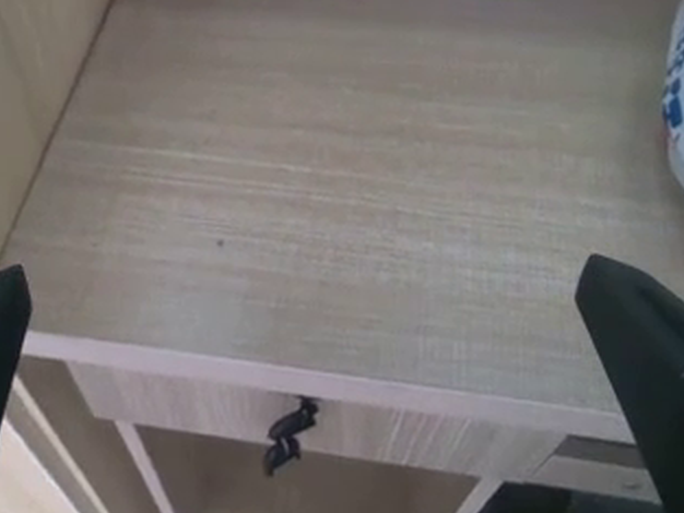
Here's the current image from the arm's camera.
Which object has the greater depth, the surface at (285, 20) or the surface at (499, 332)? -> The surface at (285, 20) is the more distant one.
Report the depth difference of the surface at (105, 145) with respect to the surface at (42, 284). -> 6.0 cm more distance.
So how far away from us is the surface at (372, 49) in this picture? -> Maybe 49.6 cm.
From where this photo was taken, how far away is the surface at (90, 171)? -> Roughly 41.2 cm from the viewpoint.
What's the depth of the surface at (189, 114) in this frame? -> That's 44.5 cm.
